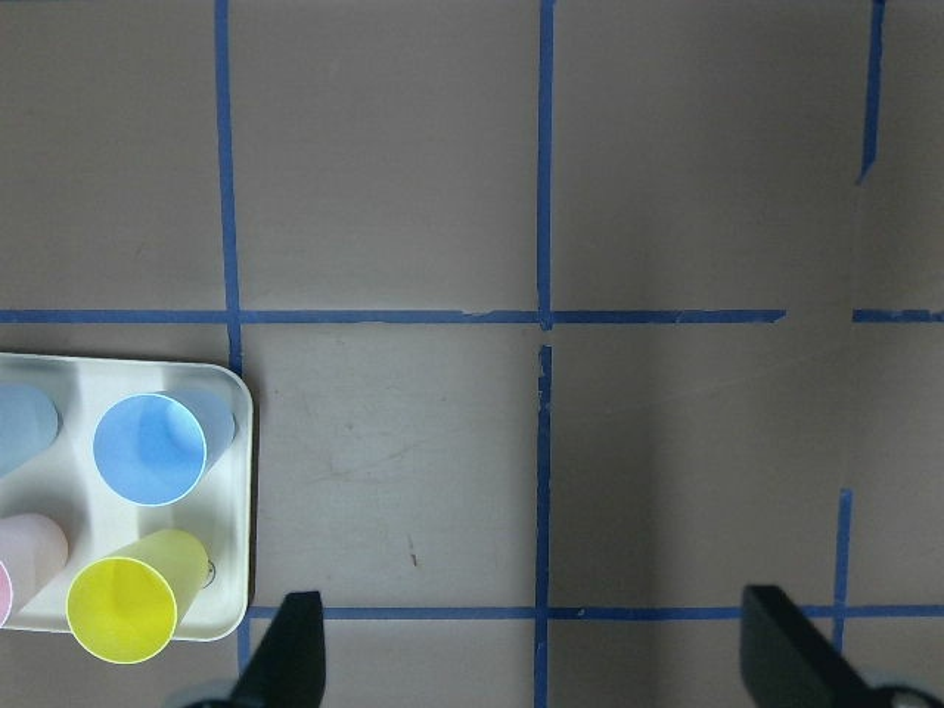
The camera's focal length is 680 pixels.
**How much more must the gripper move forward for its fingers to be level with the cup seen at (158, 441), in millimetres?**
Looks like 342 millimetres.

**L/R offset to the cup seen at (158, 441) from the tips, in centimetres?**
I'd say 25.1 centimetres to the left.

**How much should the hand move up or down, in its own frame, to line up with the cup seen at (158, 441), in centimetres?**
You'd move 4.5 centimetres down.

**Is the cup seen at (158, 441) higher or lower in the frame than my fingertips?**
The cup seen at (158, 441) is higher in the frame.

